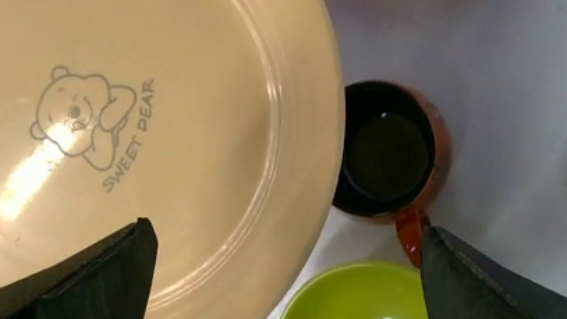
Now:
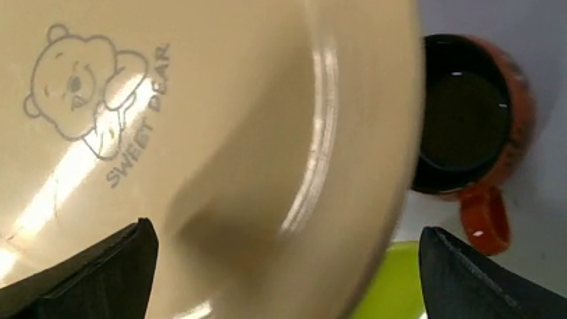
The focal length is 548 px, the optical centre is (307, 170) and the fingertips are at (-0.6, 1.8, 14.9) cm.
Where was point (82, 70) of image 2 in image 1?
[81, 101]
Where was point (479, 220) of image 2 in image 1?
[413, 237]
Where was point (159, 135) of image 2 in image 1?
[146, 150]
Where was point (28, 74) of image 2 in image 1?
[34, 105]
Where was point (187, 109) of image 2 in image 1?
[169, 130]
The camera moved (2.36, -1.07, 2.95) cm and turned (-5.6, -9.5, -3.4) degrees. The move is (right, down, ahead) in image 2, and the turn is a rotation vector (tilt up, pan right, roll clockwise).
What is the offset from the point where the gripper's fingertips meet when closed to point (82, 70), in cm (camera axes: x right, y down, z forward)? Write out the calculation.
Match in image 1: (81, 101)
Lens distortion: small
Corrected for the turn = (81, 101) rotated by (5.6, 9.5, 3.4) degrees = (184, 40)
Parallax in x = 184 - 82 = 102 px
Pixels from centre = 184 - 307 = -123 px
Depth = (focal length · move right - pixels from centre · move ahead) / parallax = (548 · 2.36 - (-123) · 2.95) / 102 = (1293.28 - (-362.85)) / 102 = 1656.13 / 102 = 16.2 cm
Right of the camera = (x - centre x) · depth / focal length = (82 - 307) · 16.2 / 548 = -6.7 cm
Down from the camera = (y - centre y) · depth / focal length = (70 - 170) · 16.2 / 548 = -3.0 cm
From the fingertips = (right, down, depth) - fingertips = (-6.7, -3.0, 16.2) - (-0.6, 1.8, 14.9) = (-6.1, -4.8, 1.3) cm
Is that point where the fingertips would close? no
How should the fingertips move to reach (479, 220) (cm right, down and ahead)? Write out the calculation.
Match in image 1: (413, 237)
Lens distortion: small
Corrected for the turn = (413, 237) rotated by (5.6, 9.5, 3.4) degrees = (507, 194)
Parallax in x = 507 - 479 = 28 px
Pixels from centre = 507 - 307 = 200 px
Depth = (focal length · move right - pixels from centre · move ahead) / parallax = (548 · 2.36 - 200 · 2.95) / 28 = (1293.28 - 590) / 28 = 703.28 / 28 = 25.1 cm
Right of the camera = (x - centre x) · depth / focal length = (479 - 307) · 25.1 / 548 = 7.9 cm
Down from the camera = (y - centre y) · depth / focal length = (220 - 170) · 25.1 / 548 = 2.3 cm
From the fingertips = (right, down, depth) - fingertips = (7.9, 2.3, 25.1) - (-0.6, 1.8, 14.9) = (8.5, 0.5, 10.2) cm
Is that point where the fingertips would close? no
